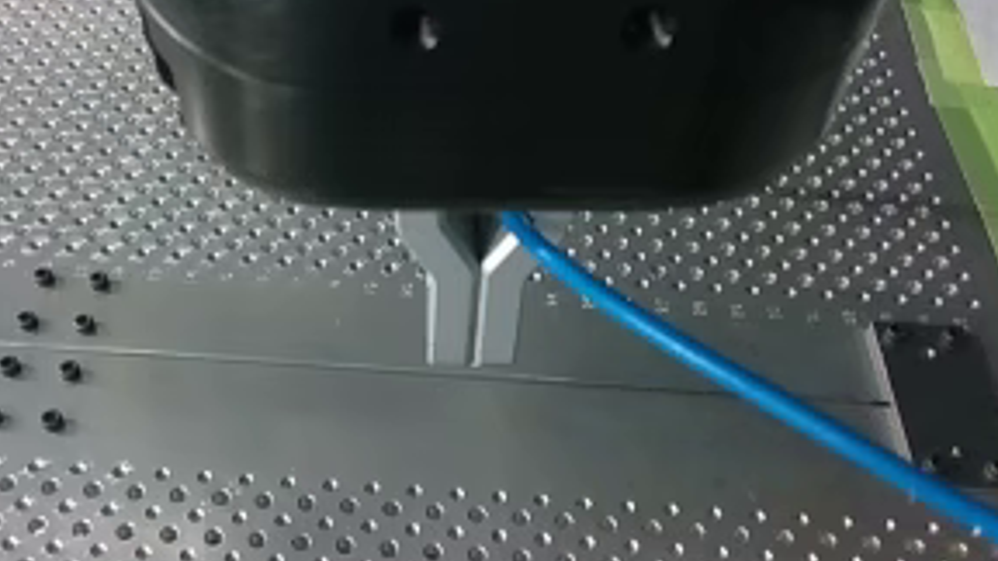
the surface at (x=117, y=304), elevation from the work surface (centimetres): 0.0
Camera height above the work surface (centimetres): 43.9
